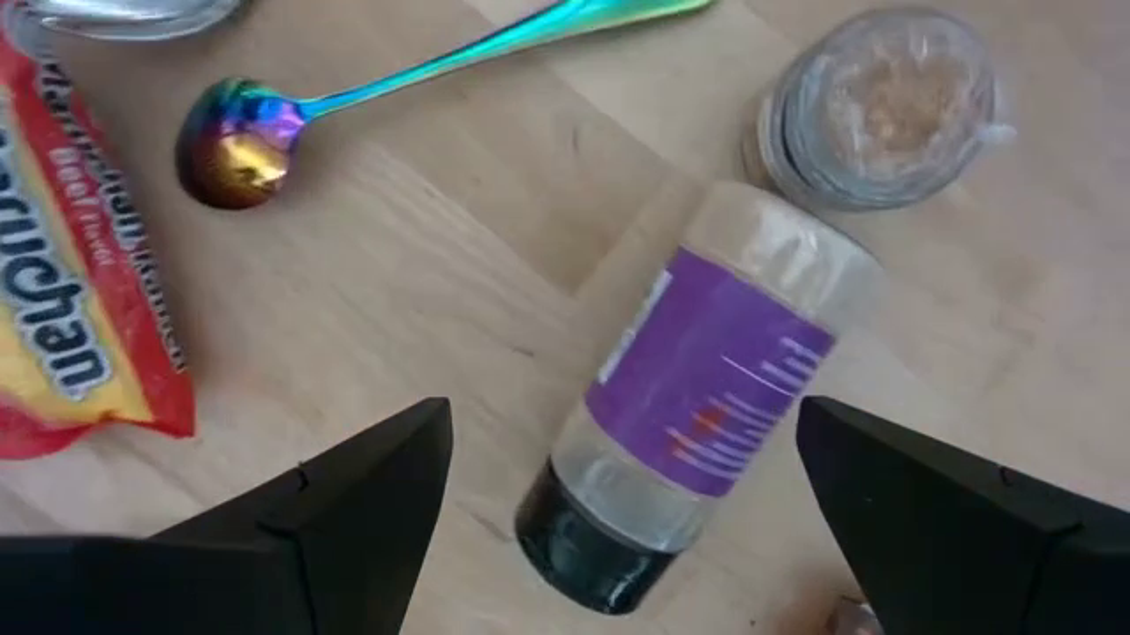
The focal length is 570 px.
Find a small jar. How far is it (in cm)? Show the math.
Pixel: (873, 129)
Edge pixels: (809, 51), (944, 186)
Span in the image = √((944 − 809)² + (186 − 51)²) = 191 px
True span ≈ 3.7 cm
Depth = focal length × true span ÷ span in the image = 570 × 3.7 ÷ 191 = 11.0 cm
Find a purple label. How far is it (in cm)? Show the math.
Pixel: (708, 371)
Edge pixels: (648, 464), (759, 290)
Span in the image = √((759 − 648)² + (464 − 290)²) = 206 px
True span ≈ 4.9 cm
Depth = focal length × true span ÷ span in the image = 570 × 4.9 ÷ 206 = 13.6 cm
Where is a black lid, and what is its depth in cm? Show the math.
Pixel: (602, 570)
Edge pixels: (522, 504), (645, 593)
Span in the image = √((645 − 522)² + (593 − 504)²) = 152 px
True span ≈ 4.0 cm
Depth = focal length × true span ÷ span in the image = 570 × 4.0 ÷ 152 = 15.0 cm
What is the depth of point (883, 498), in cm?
8.1
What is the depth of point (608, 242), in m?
0.170
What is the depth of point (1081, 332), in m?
0.162
